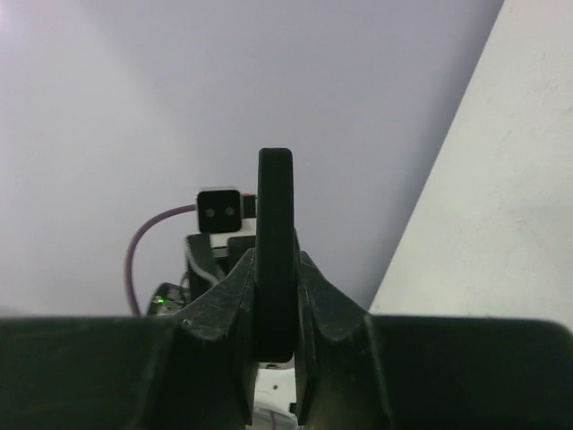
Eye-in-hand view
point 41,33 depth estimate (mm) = 686
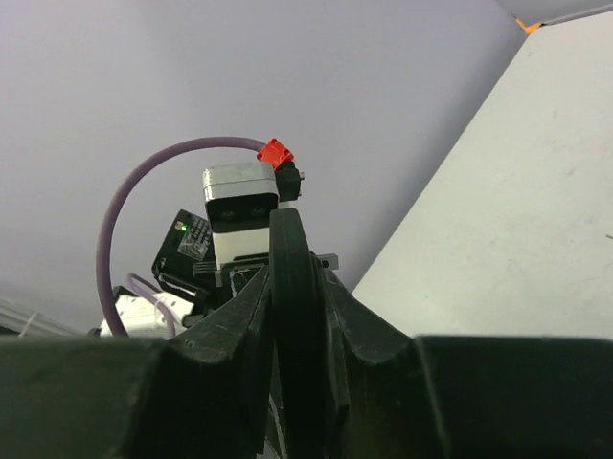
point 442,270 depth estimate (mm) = 635
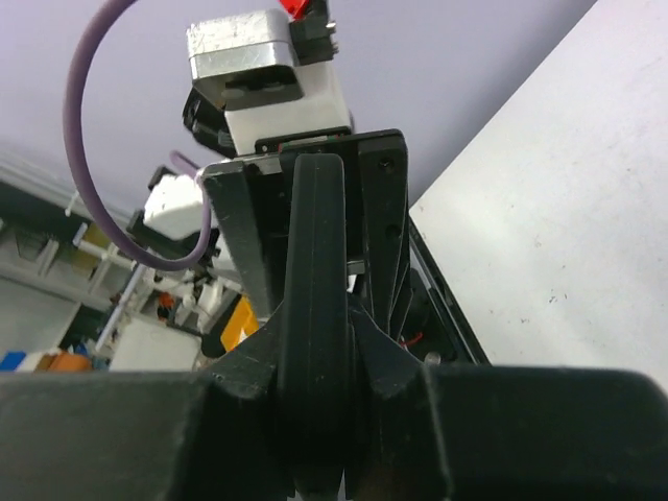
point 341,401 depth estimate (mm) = 71
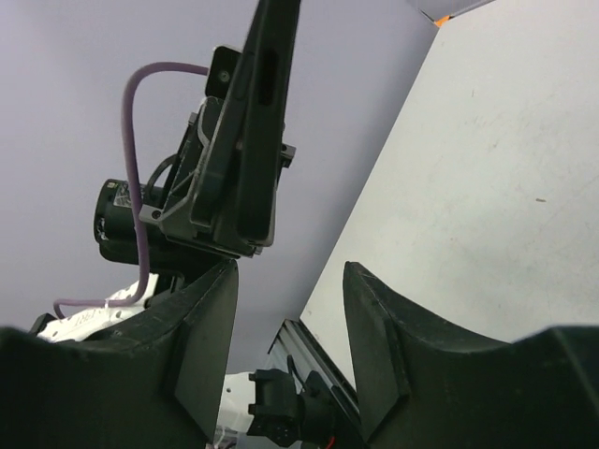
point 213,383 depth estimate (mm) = 106
